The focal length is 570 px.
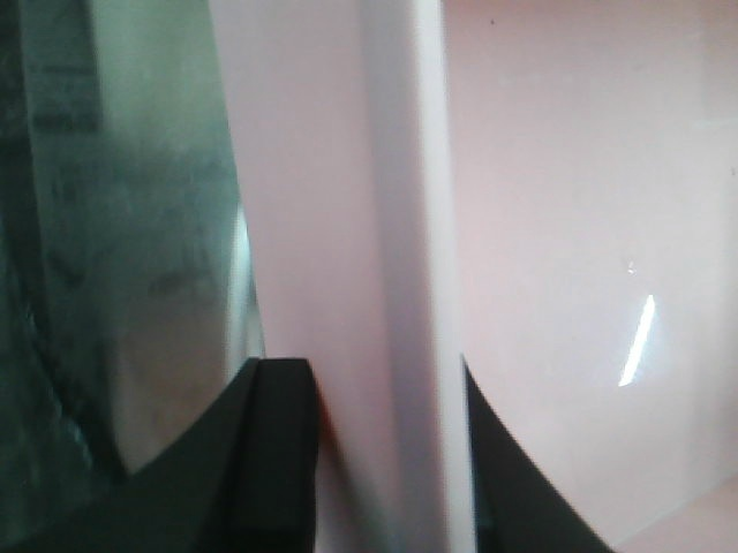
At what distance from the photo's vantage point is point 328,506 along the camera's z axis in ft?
0.338

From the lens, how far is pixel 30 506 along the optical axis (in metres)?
0.245

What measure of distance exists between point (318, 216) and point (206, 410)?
0.037 meters

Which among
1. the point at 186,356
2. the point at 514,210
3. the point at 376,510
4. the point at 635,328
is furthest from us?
the point at 186,356

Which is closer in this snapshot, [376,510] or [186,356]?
[376,510]

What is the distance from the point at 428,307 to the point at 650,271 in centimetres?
20.8

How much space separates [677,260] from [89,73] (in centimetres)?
28.2

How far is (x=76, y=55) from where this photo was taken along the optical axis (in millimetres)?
265

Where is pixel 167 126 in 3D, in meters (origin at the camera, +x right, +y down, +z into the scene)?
(-0.100, -0.067, 0.303)

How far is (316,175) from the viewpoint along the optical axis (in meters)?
0.097

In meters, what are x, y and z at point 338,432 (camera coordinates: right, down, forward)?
(-0.003, 0.030, 0.096)

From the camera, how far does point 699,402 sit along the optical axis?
0.829 feet

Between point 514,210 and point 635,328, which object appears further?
point 635,328

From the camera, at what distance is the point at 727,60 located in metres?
0.245

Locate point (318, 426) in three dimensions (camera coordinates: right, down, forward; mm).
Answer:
(-7, 30, 99)

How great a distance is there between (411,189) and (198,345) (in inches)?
9.61

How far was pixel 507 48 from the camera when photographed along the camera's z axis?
0.202m

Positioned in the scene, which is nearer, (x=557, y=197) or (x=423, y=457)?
(x=423, y=457)

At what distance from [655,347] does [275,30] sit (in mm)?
219

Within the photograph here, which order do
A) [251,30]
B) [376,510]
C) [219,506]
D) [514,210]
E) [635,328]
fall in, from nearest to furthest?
1. [219,506]
2. [376,510]
3. [251,30]
4. [514,210]
5. [635,328]

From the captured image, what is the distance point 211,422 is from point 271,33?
0.070 meters

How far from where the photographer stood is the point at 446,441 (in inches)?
2.76

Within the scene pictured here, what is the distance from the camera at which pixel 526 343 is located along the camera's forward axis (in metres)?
0.215
